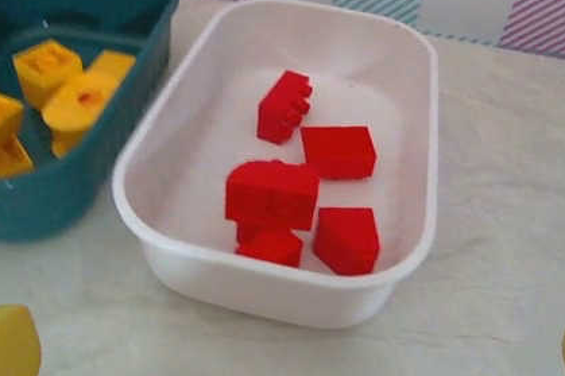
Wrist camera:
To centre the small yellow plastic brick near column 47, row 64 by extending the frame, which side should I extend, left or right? Left.
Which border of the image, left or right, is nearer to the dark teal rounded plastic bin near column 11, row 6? Left.
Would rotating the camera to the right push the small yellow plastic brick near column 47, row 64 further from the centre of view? Yes.
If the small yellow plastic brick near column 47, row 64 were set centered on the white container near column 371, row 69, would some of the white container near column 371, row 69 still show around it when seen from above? Yes.
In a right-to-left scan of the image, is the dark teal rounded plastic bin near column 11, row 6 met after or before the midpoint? After.
